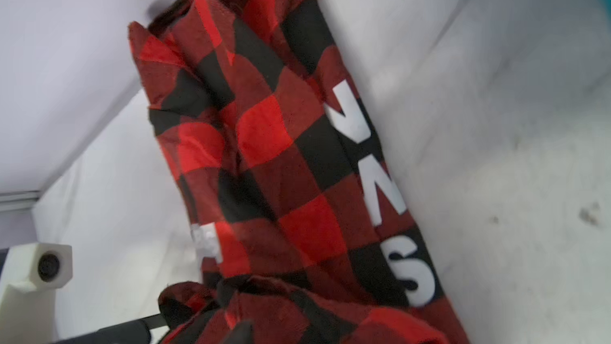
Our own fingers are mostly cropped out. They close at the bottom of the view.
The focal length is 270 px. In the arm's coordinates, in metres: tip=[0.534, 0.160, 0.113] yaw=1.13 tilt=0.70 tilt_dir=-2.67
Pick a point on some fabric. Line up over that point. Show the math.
Fabric: pixel (319, 267)
Where the gripper would land: (384, 267)
Error right in the picture ≈ -0.039 m
Error up in the picture ≈ -0.005 m
Picture right, in the arm's axes = (cos(yaw), sin(yaw)) = (cos(1.13), sin(1.13)) = (0.427, 0.904)
Picture up, in the arm's axes = (-sin(yaw), cos(yaw)) = (-0.904, 0.427)
Move = error right × picture right + error up × picture up = -0.039 × (0.427, 0.904) + (-0.005) × (-0.904, 0.427) = (-0.012, -0.037) m
New position = tip + move = (0.534, 0.160) + (-0.012, -0.037) = (0.522, 0.123) m
Length of the move = √((-0.012)² + (-0.037)²) = 0.039 m
Lined up before moving (within 0.02 m)? 0.039 ≥ 0.02, so no
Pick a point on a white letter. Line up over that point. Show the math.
White letter: pixel (410, 269)
Where the gripper would land: (384, 267)
Error right in the picture ≈ 0.013 m
Error up in the picture ≈ 0.000 m
Picture right, in the arm's axes = (cos(yaw), sin(yaw)) = (cos(1.13), sin(1.13)) = (0.427, 0.904)
Picture up, in the arm's axes = (-sin(yaw), cos(yaw)) = (-0.904, 0.427)
Move = error right × picture right + error up × picture up = 0.013 × (0.427, 0.904) + 0.000 × (-0.904, 0.427) = (0.006, 0.012) m
New position = tip + move = (0.534, 0.160) + (0.006, 0.012) = (0.540, 0.172) m
Length of the move = √(0.006² + 0.012²) = 0.013 m
Lined up before moving (within 0.02 m)? 0.013 < 0.02, so yes
